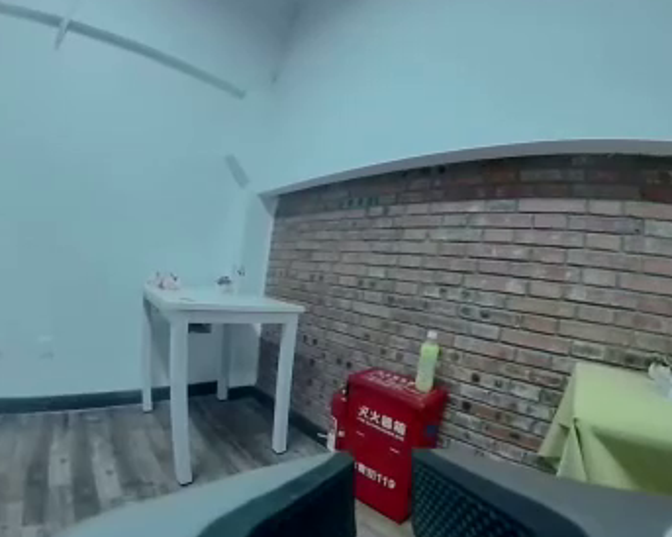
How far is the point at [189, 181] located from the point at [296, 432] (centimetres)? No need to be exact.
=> It comes to 162 centimetres.
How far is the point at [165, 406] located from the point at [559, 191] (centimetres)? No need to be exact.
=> It comes to 224 centimetres.
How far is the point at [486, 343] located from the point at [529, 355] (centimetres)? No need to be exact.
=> It comes to 16 centimetres.
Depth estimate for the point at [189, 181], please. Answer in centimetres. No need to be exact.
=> The camera is 174 centimetres from the point at [189, 181].
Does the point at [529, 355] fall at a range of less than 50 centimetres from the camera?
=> No
